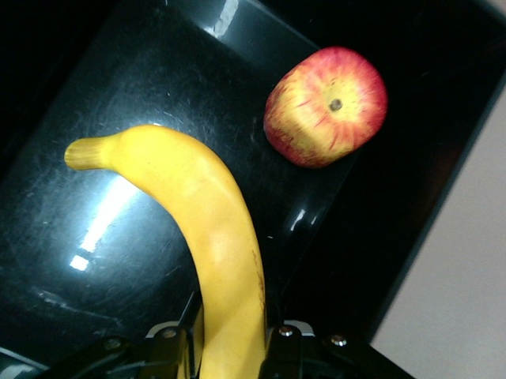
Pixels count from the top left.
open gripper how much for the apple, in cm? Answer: 7.6 cm.
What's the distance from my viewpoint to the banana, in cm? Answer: 14.1 cm.
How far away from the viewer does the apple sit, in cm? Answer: 17.1 cm.
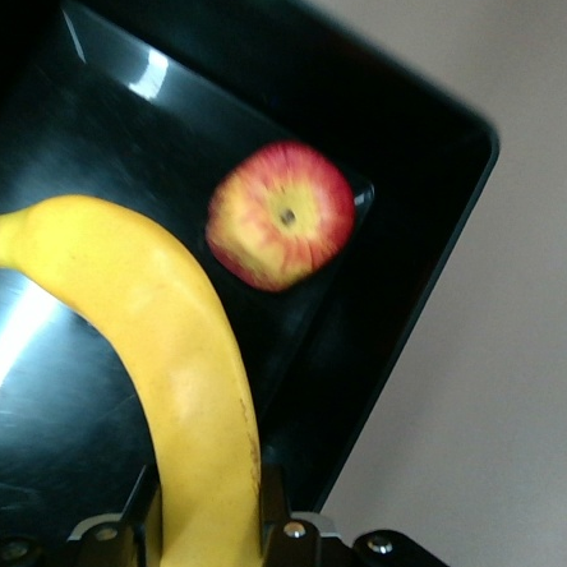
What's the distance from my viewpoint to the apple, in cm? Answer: 22.6 cm.
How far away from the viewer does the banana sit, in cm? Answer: 14.1 cm.
